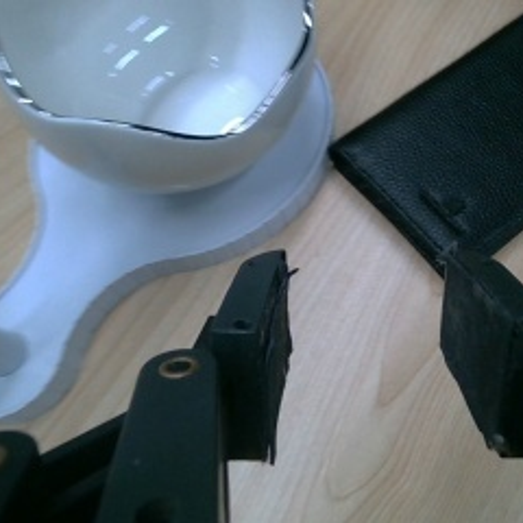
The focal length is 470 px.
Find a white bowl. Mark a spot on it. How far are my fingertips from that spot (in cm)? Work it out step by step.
Where the fingertips would meet: at (358, 293), depth ≈ 11.4 cm
White bowl: at (155, 86), depth ≈ 25.9 cm
Forward = object depth - fingertip depth = 25.9 - 11.4 = 14.5 cm
Right of the fingertips ≈ -9.9 cm
Down from the fingertips ≈ -10.4 cm
Straight-line distance = sqrt(forward^2 + right^2 + down^2) = sqrt(14.5^2 + (-9.9)^2 + (-10.4)^2) = 20.4 cm
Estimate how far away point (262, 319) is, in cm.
8.0
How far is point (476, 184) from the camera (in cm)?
22.5
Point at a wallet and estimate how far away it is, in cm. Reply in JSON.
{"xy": [473, 153], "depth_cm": 23.2}
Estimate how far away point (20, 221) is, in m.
0.256
